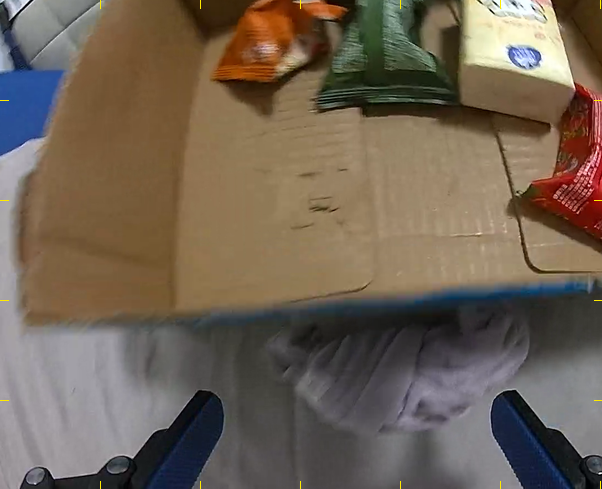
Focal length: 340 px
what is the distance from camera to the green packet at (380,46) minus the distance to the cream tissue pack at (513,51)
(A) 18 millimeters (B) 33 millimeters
B
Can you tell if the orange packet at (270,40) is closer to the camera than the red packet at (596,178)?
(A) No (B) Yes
A
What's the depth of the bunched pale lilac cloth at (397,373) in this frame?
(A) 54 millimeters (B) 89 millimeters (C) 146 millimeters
C
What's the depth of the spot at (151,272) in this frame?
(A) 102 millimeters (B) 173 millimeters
B
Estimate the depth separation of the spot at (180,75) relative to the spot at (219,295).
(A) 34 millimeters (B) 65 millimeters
A
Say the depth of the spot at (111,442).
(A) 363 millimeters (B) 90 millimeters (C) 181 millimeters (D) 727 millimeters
C
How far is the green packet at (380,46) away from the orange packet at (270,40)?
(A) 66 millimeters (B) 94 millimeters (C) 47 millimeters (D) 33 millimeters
A
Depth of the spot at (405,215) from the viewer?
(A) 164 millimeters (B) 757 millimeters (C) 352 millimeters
A
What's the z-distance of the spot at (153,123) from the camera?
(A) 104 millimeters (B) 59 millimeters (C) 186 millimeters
C
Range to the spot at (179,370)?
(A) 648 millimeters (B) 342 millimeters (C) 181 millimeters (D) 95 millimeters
C
